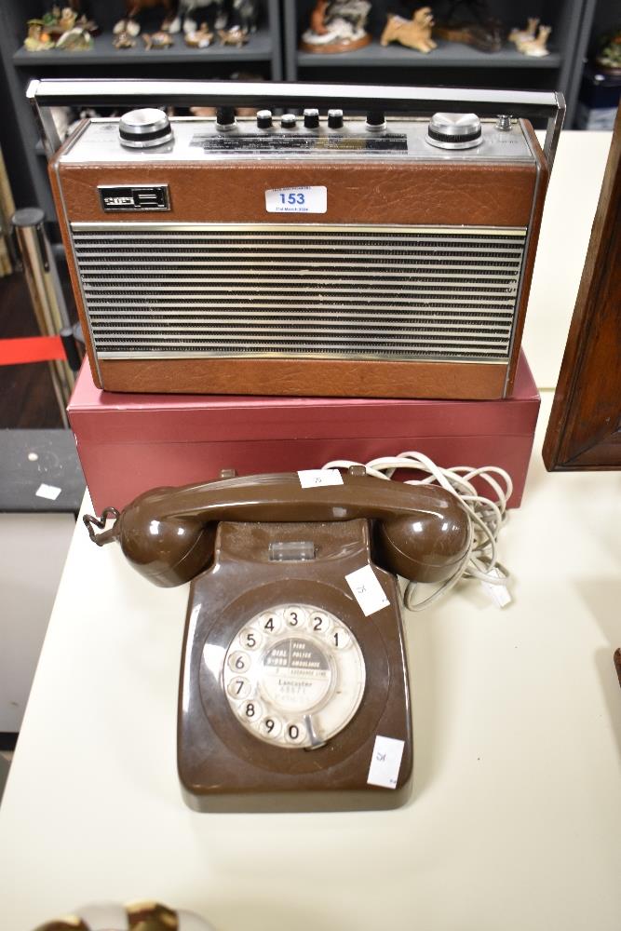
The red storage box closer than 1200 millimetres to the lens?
Yes
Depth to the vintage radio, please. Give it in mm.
782 millimetres
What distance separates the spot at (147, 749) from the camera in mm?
768 millimetres
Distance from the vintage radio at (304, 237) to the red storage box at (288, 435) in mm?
145 millimetres
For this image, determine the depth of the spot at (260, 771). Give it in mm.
724 millimetres
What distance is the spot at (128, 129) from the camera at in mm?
771 millimetres
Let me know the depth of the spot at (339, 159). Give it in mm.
761 millimetres
